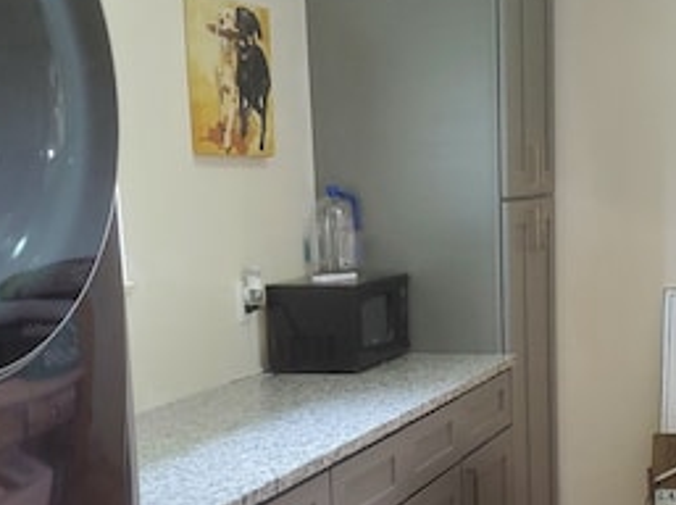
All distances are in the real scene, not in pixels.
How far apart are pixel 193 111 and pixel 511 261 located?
112 centimetres

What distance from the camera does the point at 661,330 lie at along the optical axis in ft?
13.0

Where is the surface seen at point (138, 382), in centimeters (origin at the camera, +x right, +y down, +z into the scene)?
(-48, 31, 286)

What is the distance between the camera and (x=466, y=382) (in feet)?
10.5

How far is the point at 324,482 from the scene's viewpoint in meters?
2.39

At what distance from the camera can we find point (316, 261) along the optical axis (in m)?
3.72

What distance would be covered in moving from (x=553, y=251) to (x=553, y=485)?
0.81 metres

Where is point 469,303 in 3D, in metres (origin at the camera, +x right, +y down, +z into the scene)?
(0.40, 0.16, 3.65)

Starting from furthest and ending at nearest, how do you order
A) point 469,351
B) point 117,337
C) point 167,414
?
point 469,351, point 167,414, point 117,337

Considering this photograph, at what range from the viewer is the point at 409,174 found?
371 cm

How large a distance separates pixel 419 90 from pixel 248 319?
0.89 metres

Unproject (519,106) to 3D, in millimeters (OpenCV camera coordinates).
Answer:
(556, -440, 3710)

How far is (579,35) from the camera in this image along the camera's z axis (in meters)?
4.02

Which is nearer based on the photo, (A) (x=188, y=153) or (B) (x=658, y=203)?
(A) (x=188, y=153)

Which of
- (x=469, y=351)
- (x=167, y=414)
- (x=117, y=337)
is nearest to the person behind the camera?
(x=117, y=337)

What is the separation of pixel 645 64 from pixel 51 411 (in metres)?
3.03

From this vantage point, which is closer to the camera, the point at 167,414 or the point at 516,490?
the point at 167,414

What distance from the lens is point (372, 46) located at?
3700 mm

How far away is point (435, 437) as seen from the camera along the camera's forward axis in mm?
2996

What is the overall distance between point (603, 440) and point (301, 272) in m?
1.25

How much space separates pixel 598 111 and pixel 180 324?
1.71m

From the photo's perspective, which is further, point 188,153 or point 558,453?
point 558,453

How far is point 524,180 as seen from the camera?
3787mm
